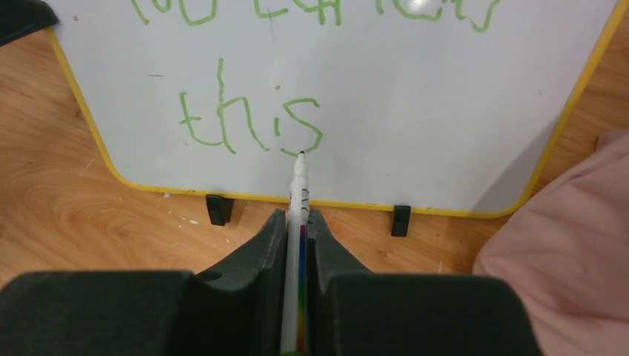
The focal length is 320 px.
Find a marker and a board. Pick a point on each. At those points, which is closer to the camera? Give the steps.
Marker: at (294, 314), depth ≈ 9.9 cm
Board: at (420, 90), depth ≈ 20.5 cm
Depths: 9.9 < 20.5
Closer to the camera: marker
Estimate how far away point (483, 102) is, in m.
0.204
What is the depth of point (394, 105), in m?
0.213
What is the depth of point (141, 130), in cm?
25.0
